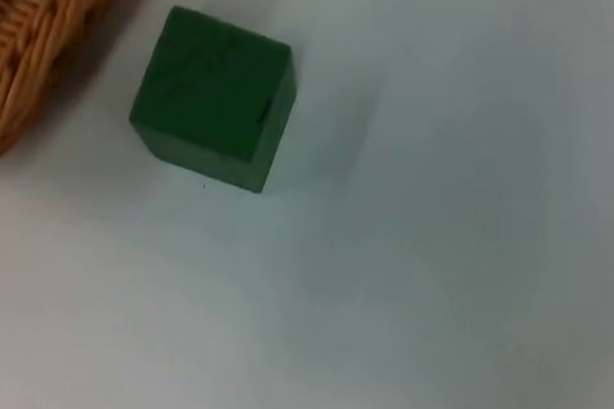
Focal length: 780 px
A grasp on the green cube requires a jaw opening of about 2.5 in.
The camera sees the green cube at a depth of 11.8 in.
